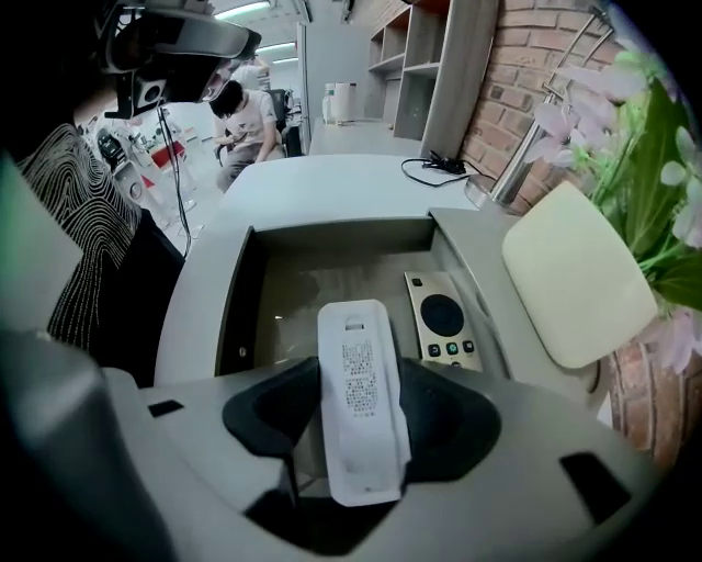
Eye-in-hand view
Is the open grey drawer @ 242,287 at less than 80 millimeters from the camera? no
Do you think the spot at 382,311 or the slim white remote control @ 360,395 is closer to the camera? the slim white remote control @ 360,395
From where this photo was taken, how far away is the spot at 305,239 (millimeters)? 146 millimeters
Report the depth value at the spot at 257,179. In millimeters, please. 264 millimeters
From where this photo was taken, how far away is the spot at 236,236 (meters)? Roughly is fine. 0.13 meters
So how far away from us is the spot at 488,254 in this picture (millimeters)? 112 millimeters
